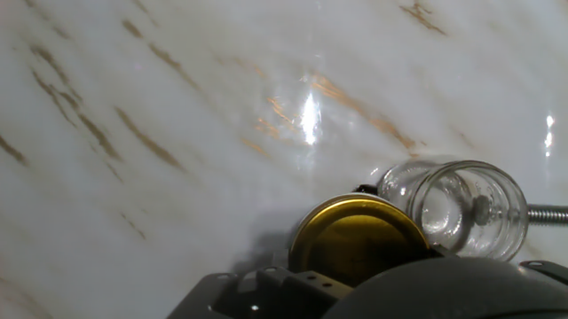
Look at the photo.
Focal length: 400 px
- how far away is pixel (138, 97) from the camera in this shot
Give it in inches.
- The camera is 12.9 inches from pixel (138, 97).
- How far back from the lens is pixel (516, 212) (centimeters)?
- Around 24.4 centimeters.
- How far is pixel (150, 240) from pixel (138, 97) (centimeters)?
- ~11.6 centimeters
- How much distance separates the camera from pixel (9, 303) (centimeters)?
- About 32.2 centimeters from the camera.
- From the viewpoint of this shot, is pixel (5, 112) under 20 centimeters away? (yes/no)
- no
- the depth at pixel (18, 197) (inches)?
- Approximately 12.8 inches.
